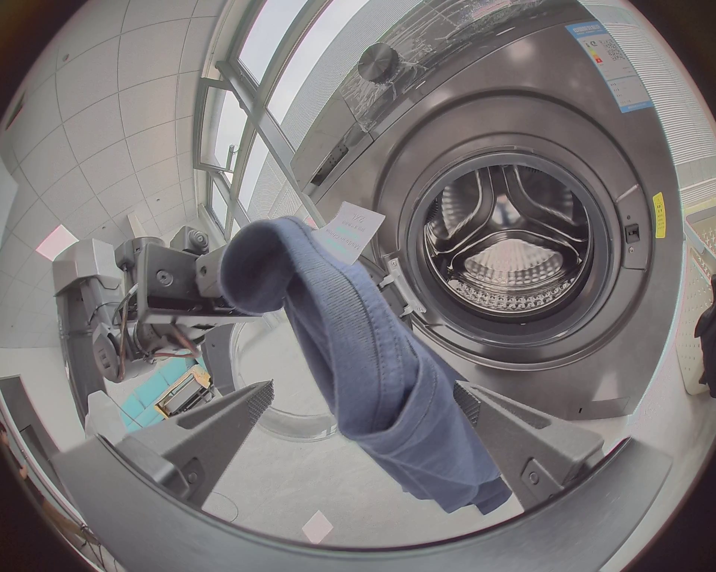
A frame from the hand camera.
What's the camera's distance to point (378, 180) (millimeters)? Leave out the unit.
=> 289
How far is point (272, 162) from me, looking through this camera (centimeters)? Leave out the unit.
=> 147.1
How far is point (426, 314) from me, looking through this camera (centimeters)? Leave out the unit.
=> 39.8
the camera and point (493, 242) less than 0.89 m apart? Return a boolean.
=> true
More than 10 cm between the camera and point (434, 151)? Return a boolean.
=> true
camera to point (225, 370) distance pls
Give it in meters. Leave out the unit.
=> 0.331
